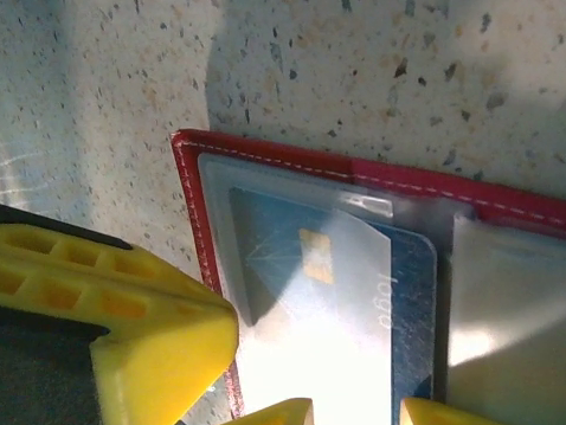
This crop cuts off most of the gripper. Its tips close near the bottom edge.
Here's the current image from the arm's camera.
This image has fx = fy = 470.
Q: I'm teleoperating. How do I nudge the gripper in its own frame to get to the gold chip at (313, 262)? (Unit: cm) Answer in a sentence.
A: Getting the fingertips onto the gold chip at (313, 262) requires moving 0.9cm left, 2.6cm up and 1.9cm forward.
